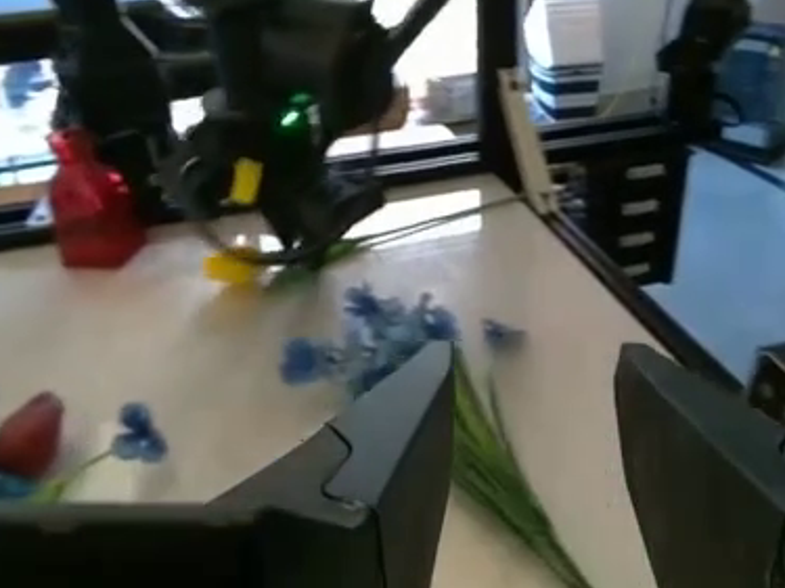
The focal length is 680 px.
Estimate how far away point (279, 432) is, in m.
0.393
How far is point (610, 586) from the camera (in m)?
0.303
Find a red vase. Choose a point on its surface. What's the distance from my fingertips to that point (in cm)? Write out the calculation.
Where the fingertips would meet: at (540, 374), depth ≈ 11.0 cm
Red vase: at (97, 224), depth ≈ 55.1 cm
Forward = object depth - fingertip depth = 55.1 - 11.0 = 44.1 cm
Right of the fingertips ≈ -32.0 cm
Down from the fingertips ≈ -4.4 cm
Distance = √(forward² + right² + down²) = √(44.1² + (-32.0)² + (-4.4)²) = 54.7 cm
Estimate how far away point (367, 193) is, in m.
0.504
